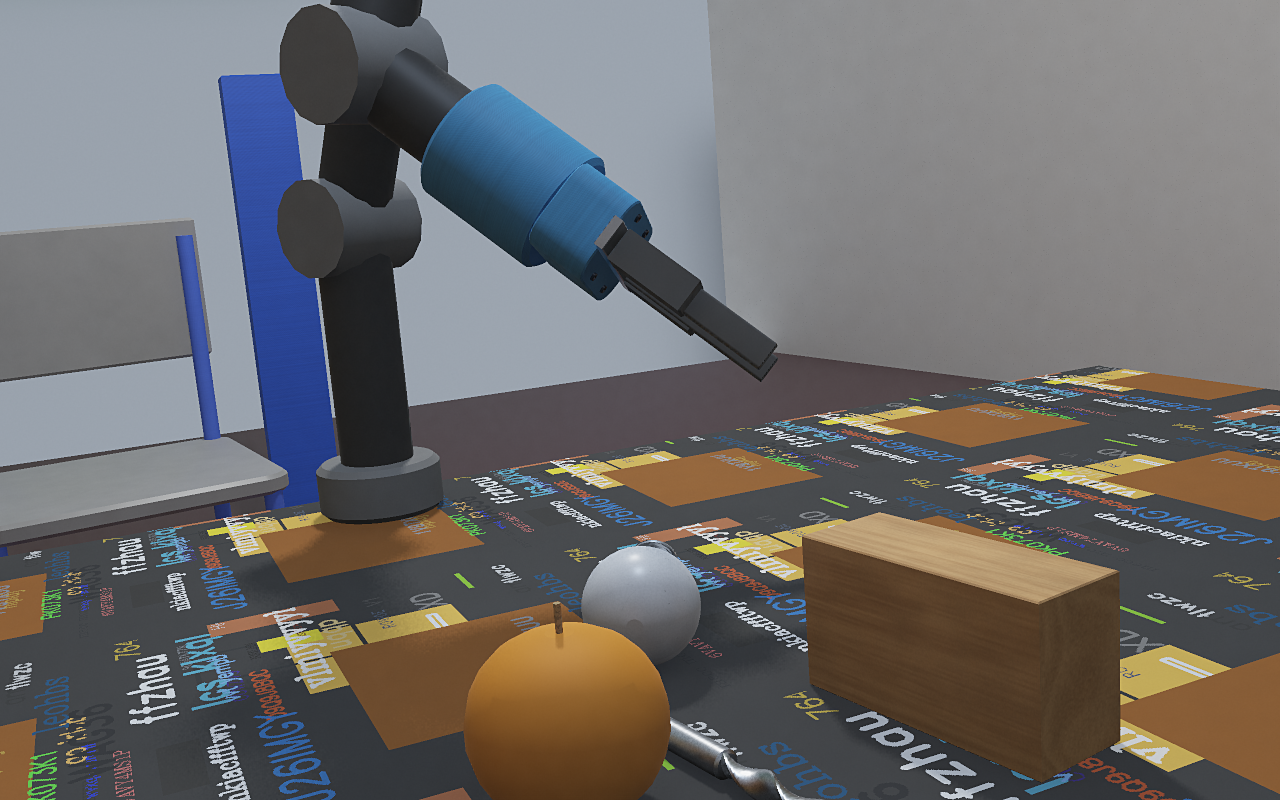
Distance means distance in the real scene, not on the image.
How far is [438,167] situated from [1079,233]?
3952mm

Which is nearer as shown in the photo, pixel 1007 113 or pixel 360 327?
pixel 360 327

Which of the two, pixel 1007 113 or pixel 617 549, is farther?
pixel 1007 113

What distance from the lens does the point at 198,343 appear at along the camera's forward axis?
2.122 m

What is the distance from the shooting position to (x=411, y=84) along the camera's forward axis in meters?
0.652

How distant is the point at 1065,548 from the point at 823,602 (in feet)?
0.722

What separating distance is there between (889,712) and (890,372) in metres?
4.636

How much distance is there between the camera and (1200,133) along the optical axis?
3775 mm

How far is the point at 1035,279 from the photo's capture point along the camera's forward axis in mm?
4405

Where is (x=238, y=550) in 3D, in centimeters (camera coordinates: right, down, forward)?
(-25.0, 9.4, 75.5)

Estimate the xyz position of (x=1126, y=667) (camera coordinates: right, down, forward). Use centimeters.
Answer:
(19.6, 10.8, 48.9)

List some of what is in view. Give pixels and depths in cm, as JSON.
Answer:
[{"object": "block", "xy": [967, 639], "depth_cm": 42.1}]

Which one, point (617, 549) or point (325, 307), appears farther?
point (325, 307)

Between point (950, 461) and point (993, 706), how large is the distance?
439 mm

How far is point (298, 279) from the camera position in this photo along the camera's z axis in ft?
9.879

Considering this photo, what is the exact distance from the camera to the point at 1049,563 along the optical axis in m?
0.429

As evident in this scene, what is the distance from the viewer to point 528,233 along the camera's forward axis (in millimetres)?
632

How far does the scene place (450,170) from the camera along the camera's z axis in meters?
0.639
